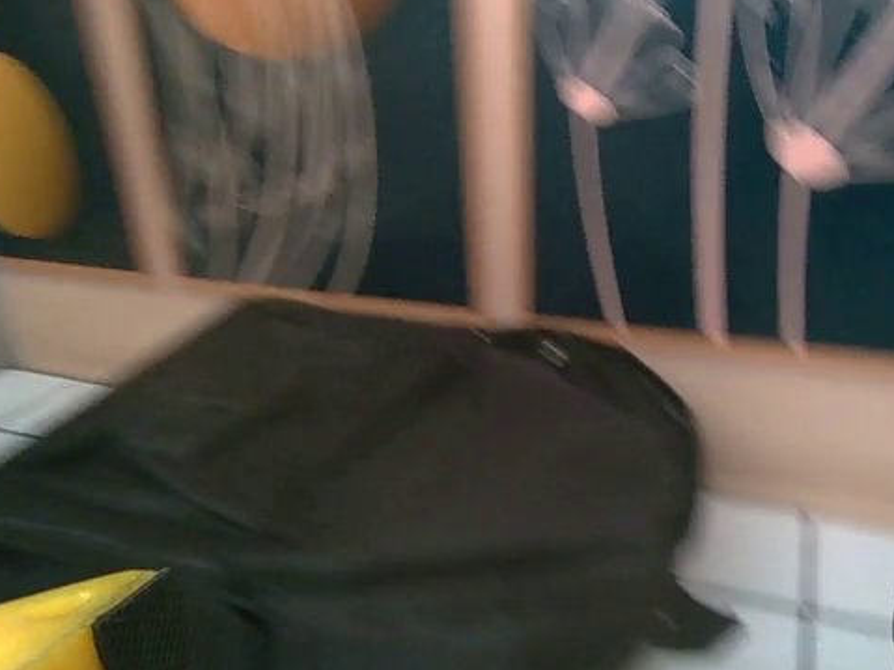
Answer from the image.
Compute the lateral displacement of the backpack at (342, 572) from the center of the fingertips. 8.3 cm to the left
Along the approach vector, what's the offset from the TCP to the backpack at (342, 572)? About 17.5 cm
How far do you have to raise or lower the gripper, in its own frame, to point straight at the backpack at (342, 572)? 16.4 cm down
